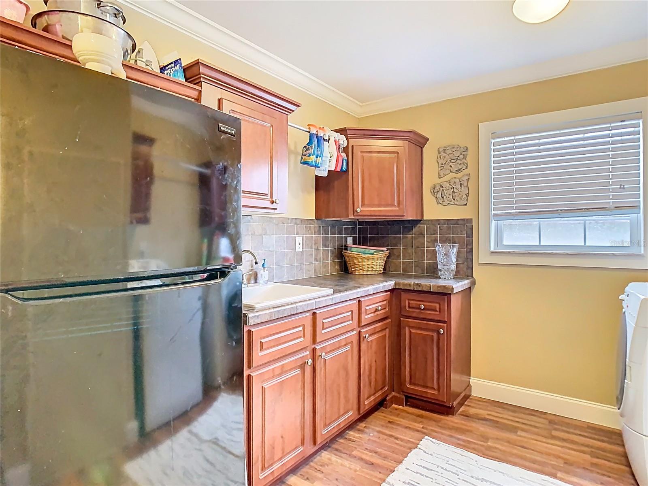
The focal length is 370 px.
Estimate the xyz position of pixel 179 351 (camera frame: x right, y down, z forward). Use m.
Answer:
(-0.43, 0.33, 1.10)

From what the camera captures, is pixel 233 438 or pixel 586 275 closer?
pixel 233 438

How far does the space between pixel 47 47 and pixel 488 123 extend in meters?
2.72

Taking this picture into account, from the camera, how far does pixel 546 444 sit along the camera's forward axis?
86.3 inches

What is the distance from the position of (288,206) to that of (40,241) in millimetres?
1991

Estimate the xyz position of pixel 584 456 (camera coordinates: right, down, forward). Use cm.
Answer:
(147, 120, 207)

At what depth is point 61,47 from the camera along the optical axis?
1.22m

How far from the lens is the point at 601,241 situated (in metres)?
2.48

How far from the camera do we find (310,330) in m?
1.94

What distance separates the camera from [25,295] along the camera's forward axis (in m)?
0.81

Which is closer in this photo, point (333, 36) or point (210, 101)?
point (210, 101)

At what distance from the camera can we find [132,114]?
0.97 meters

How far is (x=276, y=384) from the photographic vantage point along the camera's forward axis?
1.72 m

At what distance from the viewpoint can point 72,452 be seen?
882mm

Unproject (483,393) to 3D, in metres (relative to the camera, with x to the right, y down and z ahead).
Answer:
(1.24, 1.17, 2.85)

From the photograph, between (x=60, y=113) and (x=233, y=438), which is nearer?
(x=60, y=113)

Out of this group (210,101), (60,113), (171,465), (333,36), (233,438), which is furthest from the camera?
(333,36)

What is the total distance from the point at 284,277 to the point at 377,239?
43.6 inches

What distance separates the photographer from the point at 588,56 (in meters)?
2.44

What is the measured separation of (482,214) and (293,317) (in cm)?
182

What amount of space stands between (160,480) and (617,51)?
10.8ft

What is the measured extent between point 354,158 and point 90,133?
2.14 meters

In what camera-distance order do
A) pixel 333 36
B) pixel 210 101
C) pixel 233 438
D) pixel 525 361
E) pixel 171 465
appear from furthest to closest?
pixel 525 361 → pixel 333 36 → pixel 210 101 → pixel 233 438 → pixel 171 465
